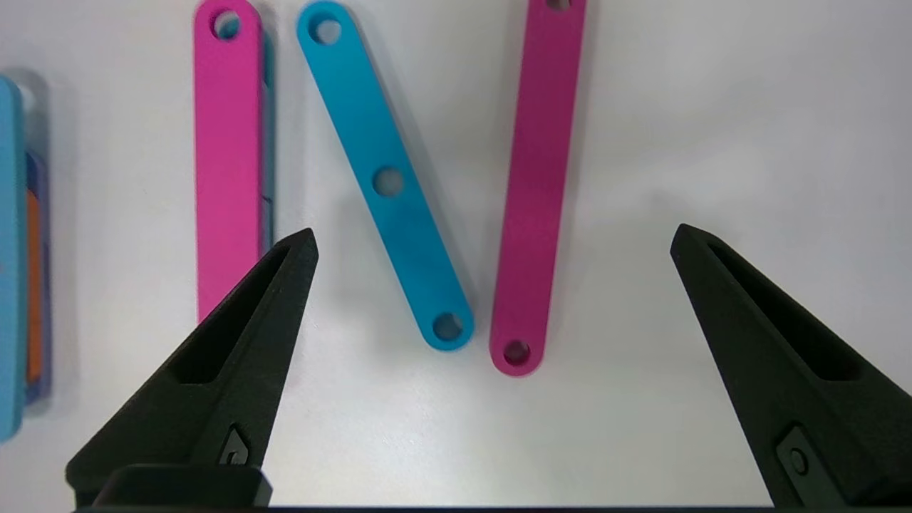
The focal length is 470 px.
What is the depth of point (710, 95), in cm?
15.0
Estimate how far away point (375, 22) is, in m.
0.15
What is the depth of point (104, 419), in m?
0.16
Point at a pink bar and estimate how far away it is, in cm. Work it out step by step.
Location: (552, 48)
Edges: (508, 183), (563, 189)
Apparent span = sqrt((563 - 508)^2 + (189 - 183)^2) = 55 px
Real span ≈ 1.7 cm
Depth = focal length * real span / apparent span = 470 * 1.7 / 55 = 14.5 cm
